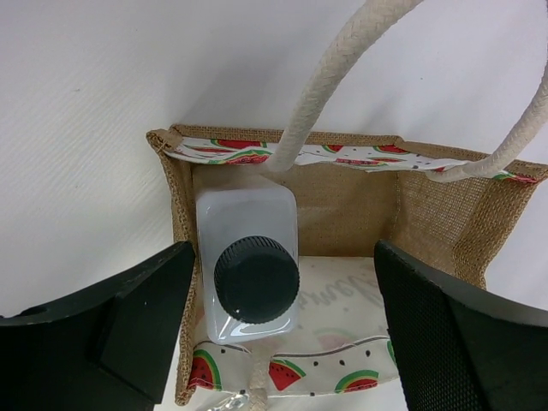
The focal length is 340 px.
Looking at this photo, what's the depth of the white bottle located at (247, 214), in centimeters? 14.6 cm
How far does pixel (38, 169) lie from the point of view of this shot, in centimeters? 26.8 cm
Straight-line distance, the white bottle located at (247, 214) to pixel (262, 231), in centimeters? 1.0 cm
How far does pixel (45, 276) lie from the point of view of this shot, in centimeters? 28.5 cm
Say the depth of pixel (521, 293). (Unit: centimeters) 41.6 cm
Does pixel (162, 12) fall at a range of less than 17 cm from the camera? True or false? false
